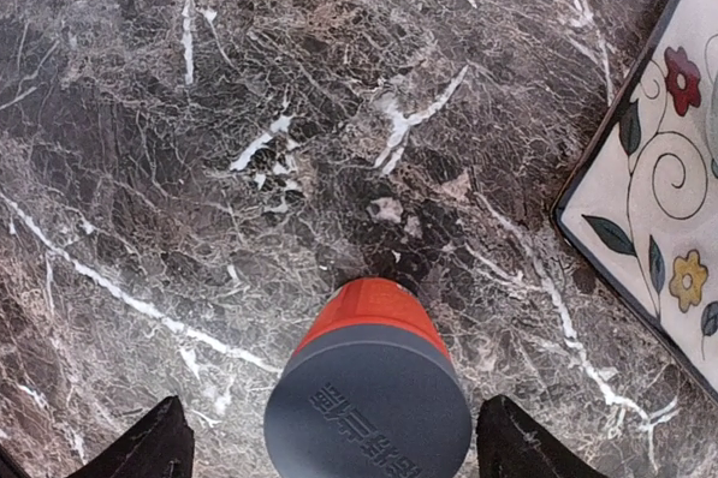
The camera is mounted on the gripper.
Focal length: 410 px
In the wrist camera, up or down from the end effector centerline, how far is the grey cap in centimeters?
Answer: up: 0.9cm
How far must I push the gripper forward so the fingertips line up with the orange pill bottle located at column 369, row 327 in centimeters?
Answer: 1.4cm
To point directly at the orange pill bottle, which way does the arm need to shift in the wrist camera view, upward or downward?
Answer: up
